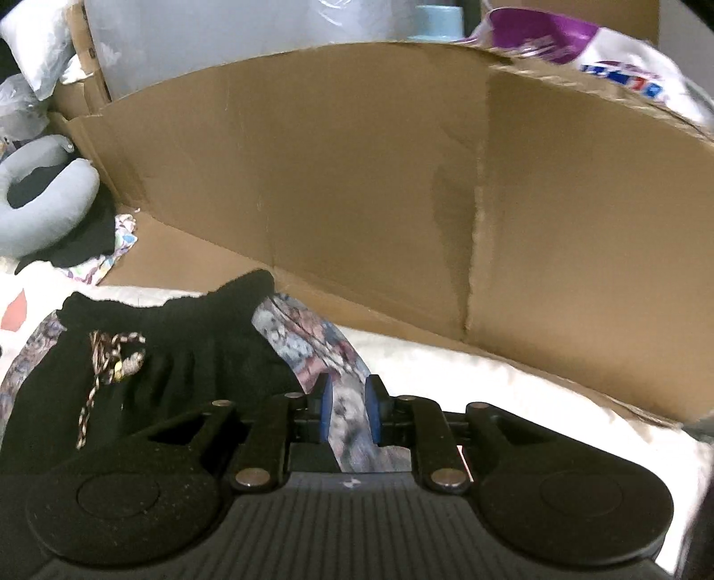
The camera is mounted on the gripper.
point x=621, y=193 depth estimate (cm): 10.3
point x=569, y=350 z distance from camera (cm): 19.0
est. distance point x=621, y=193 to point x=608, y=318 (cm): 8.2
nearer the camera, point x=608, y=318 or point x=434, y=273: point x=608, y=318
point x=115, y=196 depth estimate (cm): 47.0
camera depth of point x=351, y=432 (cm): 19.0
